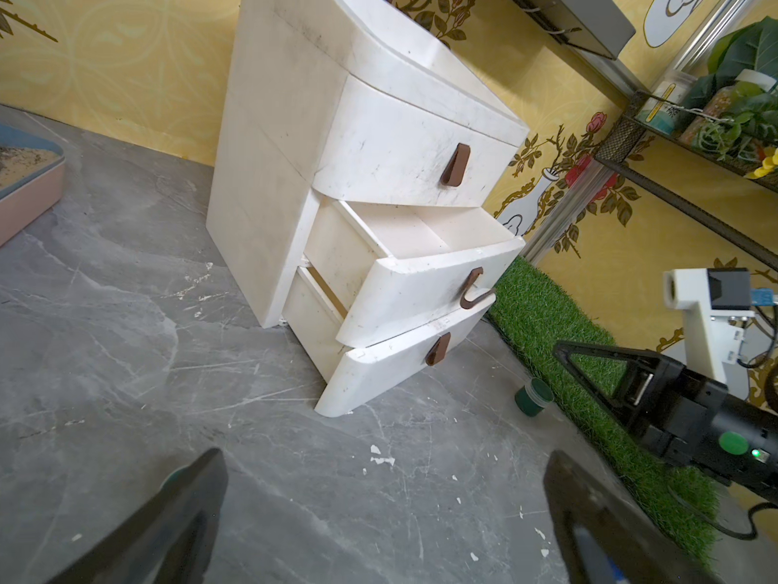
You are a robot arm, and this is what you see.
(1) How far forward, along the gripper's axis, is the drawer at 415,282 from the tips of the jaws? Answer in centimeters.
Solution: About 15.1 centimeters.
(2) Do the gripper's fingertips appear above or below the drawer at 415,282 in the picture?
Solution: In the picture, the gripper's fingertips are below the drawer at 415,282.
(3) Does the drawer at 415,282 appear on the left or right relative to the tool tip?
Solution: Right, judging by the image.
